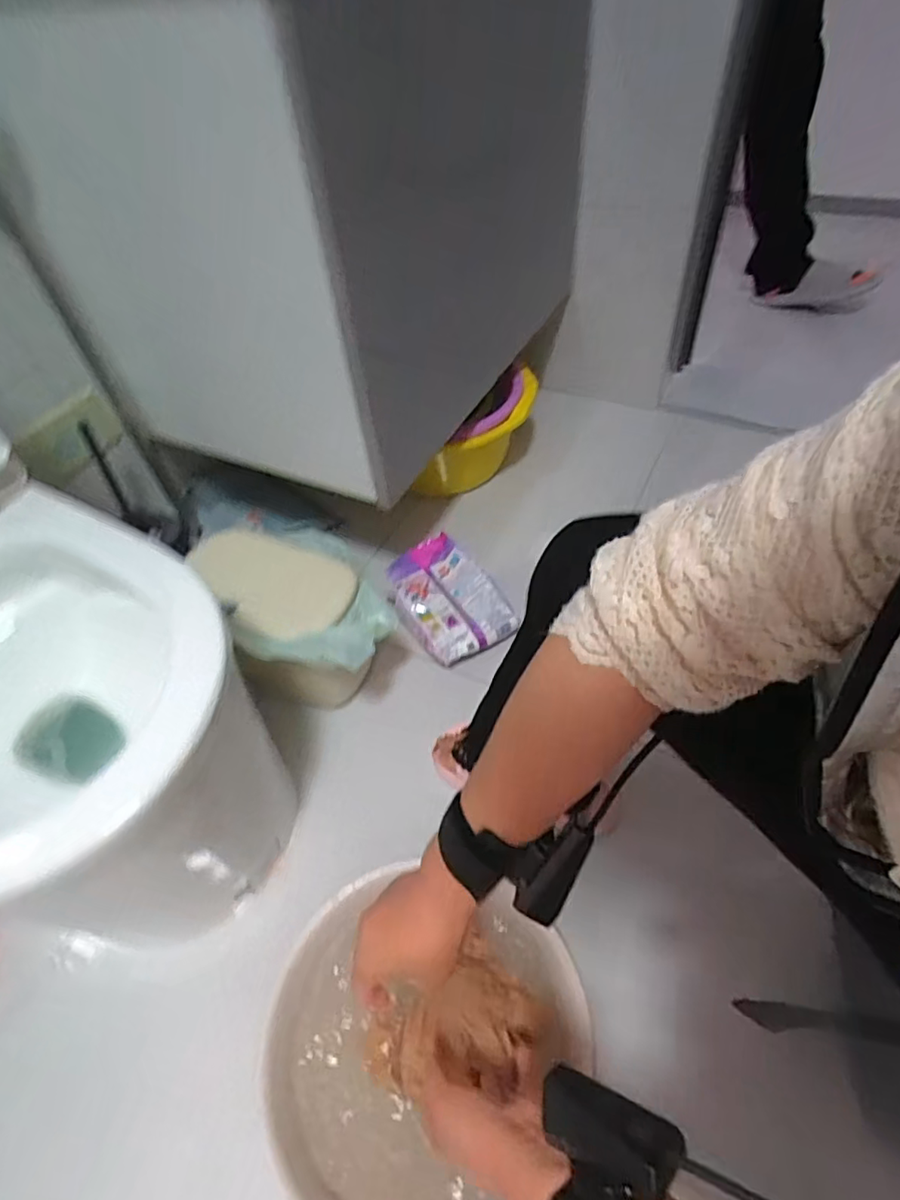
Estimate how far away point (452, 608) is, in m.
0.931
